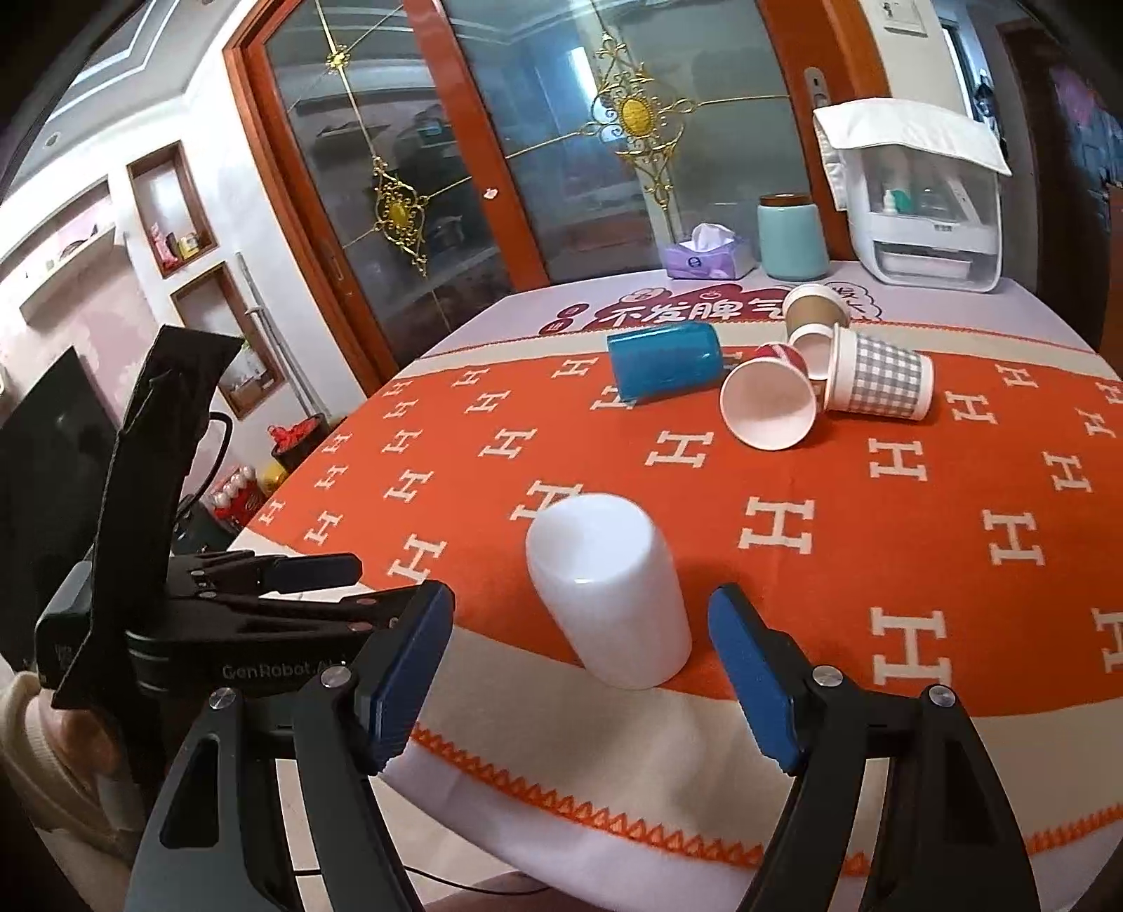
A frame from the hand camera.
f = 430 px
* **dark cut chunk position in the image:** Not in view
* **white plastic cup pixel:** 610,589
